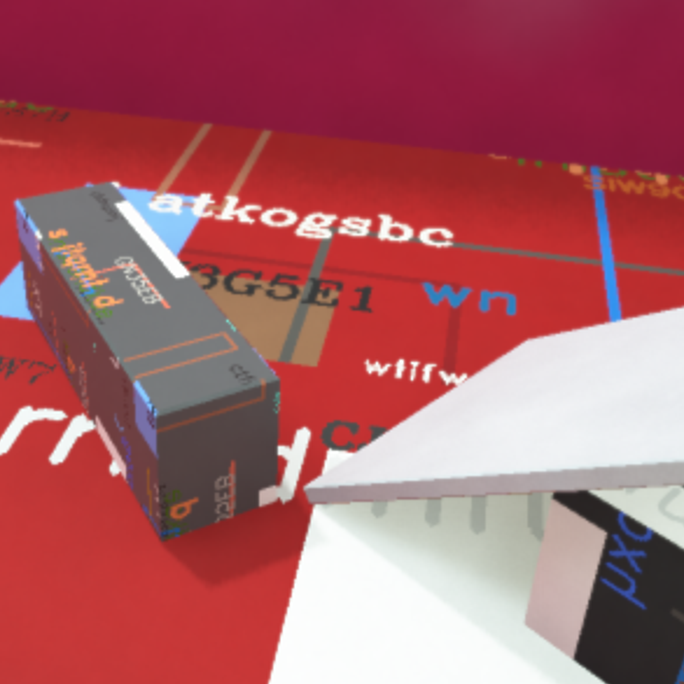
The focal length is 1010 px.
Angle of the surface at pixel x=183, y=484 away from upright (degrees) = 0
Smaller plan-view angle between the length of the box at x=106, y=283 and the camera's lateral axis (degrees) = 59
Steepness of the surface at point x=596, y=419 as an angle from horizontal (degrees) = 38
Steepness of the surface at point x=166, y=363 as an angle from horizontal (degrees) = 0
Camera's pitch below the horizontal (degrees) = 35
